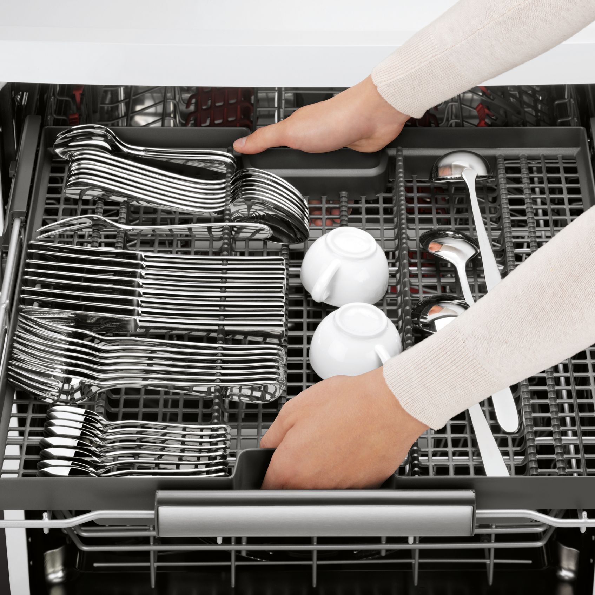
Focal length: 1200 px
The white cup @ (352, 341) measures 2.6 inches across.
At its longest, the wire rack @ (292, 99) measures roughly 20.1 inches.
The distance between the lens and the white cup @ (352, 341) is 33.9 inches.
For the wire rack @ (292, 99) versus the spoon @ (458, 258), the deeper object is the wire rack.
